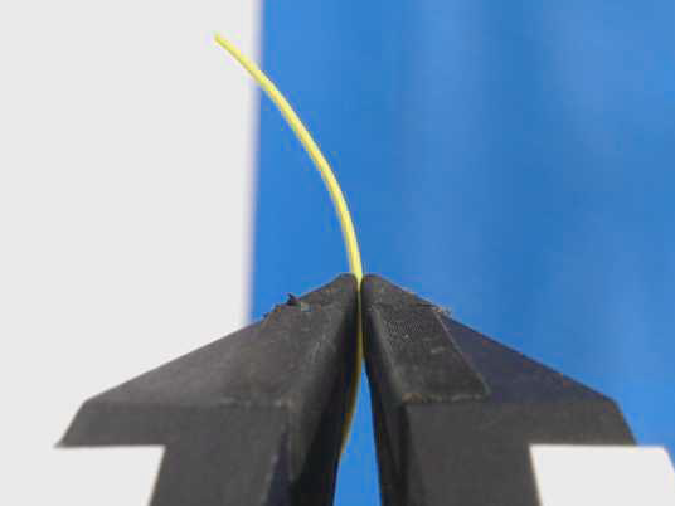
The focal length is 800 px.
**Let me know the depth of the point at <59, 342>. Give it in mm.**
~254 millimeters.

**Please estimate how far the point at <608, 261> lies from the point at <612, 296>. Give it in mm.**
~13 millimeters.

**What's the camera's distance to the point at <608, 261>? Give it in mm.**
~290 millimeters.

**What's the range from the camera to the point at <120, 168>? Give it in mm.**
~263 millimeters.

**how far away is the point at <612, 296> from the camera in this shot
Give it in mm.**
~289 millimeters.

